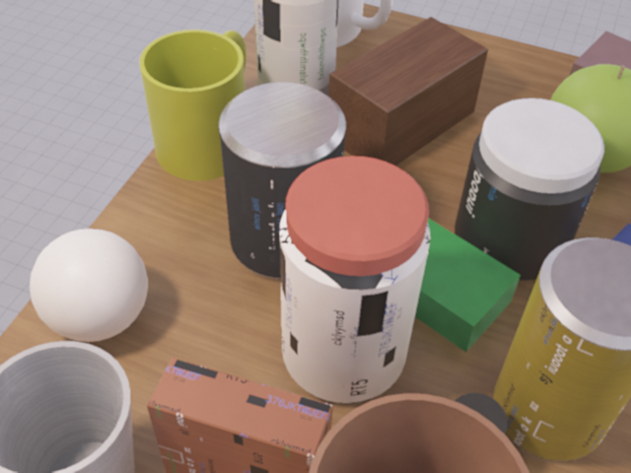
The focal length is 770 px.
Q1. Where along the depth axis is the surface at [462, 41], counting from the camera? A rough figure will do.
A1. 585 mm

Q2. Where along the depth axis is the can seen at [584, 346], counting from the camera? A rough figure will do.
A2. 347 mm

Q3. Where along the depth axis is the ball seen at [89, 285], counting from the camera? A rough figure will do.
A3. 431 mm

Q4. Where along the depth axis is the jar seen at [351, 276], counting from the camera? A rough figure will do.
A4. 363 mm

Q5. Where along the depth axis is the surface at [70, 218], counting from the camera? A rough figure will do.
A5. 1472 mm

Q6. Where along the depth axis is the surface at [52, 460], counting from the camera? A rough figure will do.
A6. 419 mm

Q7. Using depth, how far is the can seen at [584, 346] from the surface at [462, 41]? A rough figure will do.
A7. 310 mm

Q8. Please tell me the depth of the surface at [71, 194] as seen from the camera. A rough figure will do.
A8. 1513 mm

